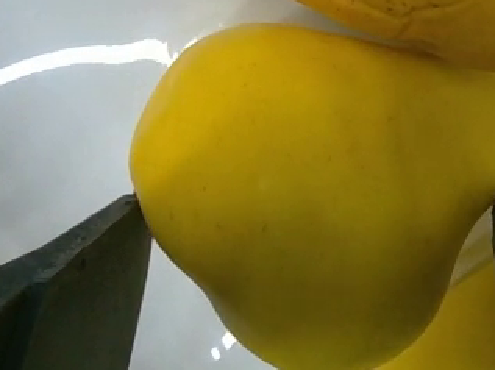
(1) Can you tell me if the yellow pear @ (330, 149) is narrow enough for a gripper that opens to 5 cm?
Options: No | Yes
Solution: No
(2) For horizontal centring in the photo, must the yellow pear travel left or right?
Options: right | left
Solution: left
